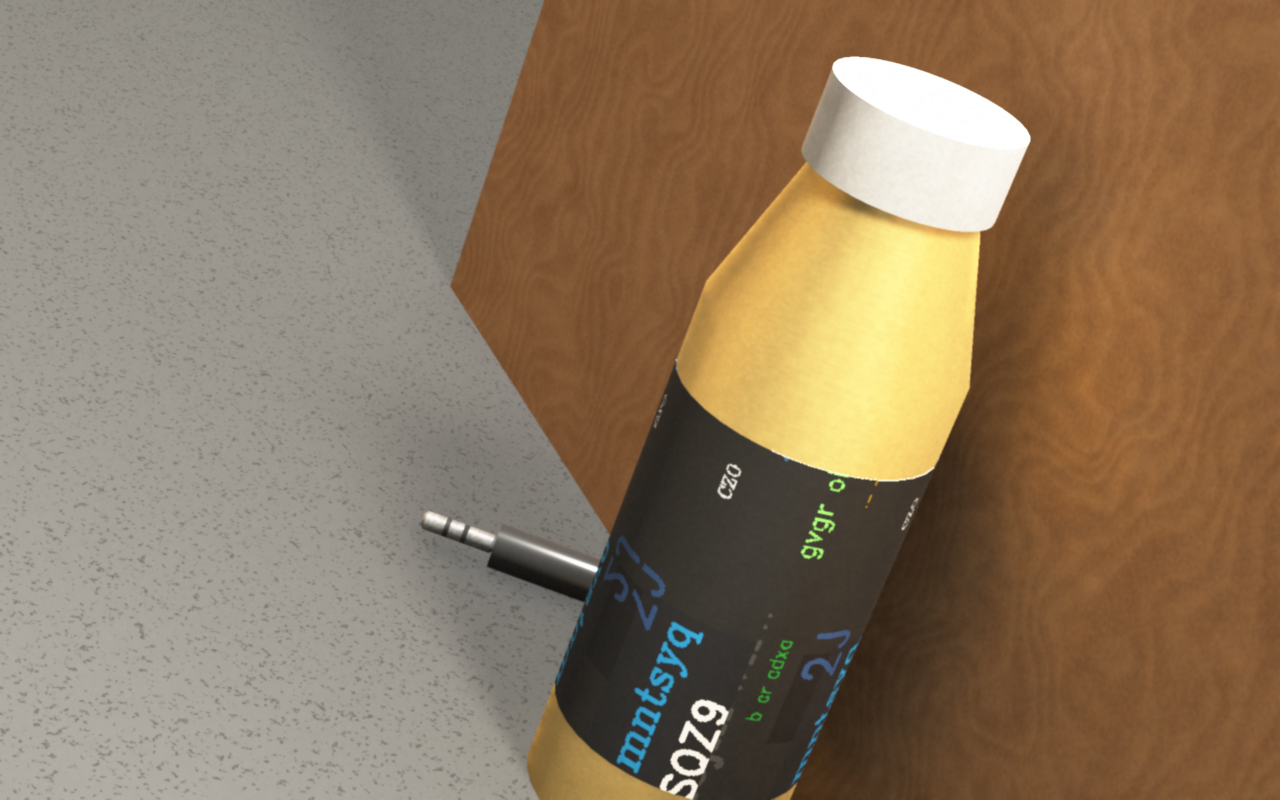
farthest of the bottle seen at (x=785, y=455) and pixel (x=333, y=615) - pixel (x=333, y=615)
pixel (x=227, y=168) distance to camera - 570 millimeters
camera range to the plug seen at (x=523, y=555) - 437 millimeters
